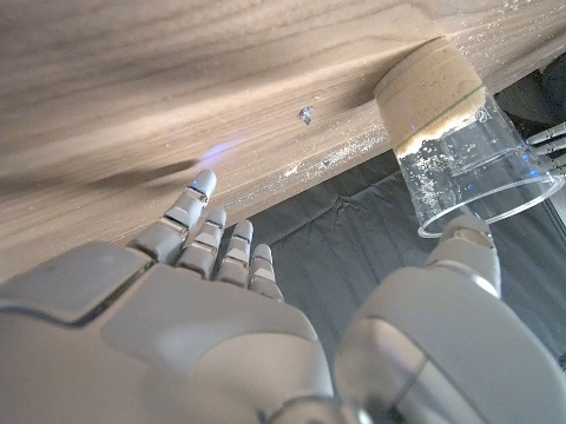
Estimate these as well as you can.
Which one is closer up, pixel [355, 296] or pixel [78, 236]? That's pixel [78, 236].
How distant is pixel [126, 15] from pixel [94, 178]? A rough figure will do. Straight line: 9 cm.
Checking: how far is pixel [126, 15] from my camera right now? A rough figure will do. Roughly 7 cm from the viewpoint.
